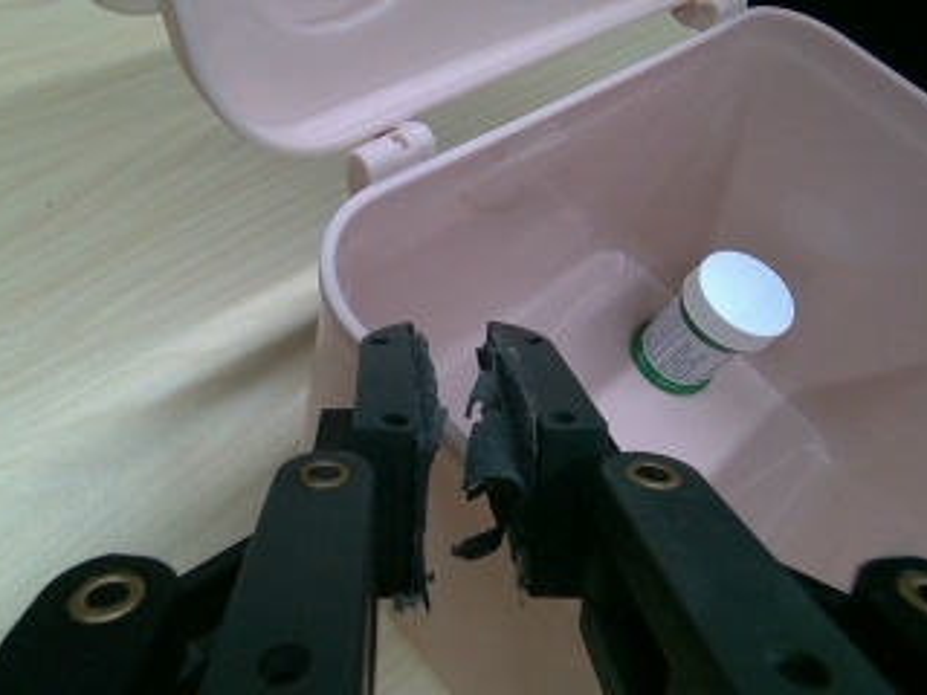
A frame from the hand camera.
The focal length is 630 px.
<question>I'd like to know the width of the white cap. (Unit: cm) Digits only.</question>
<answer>3.8</answer>
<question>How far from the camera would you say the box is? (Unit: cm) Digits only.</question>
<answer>24.5</answer>
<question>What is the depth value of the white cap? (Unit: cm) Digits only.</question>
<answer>24.0</answer>
